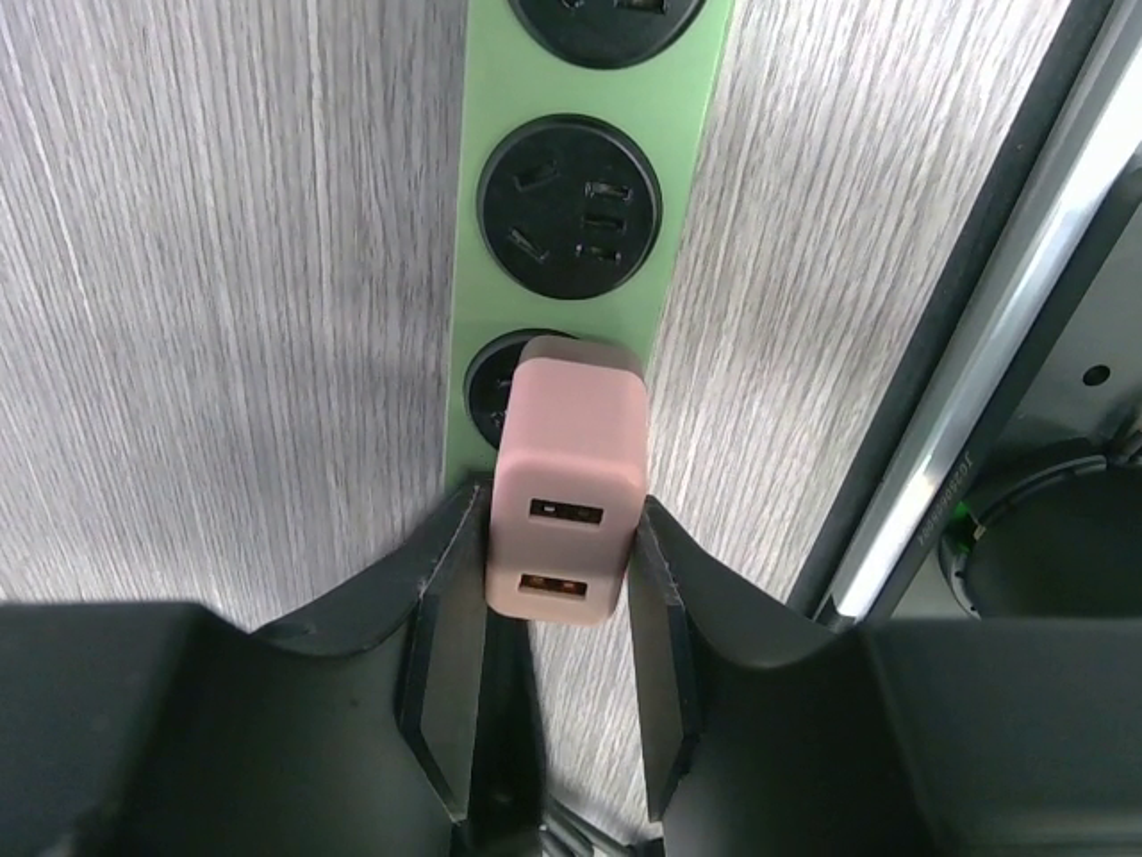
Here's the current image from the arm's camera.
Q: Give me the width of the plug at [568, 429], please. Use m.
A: Approximately 0.027 m.
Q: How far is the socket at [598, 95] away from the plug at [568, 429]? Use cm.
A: Looks like 6.1 cm.
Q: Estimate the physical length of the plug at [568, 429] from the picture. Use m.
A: 0.059 m or so.
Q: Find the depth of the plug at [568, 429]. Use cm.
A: Close to 12.8 cm.
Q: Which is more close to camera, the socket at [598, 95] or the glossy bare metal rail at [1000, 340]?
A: The socket is closer.
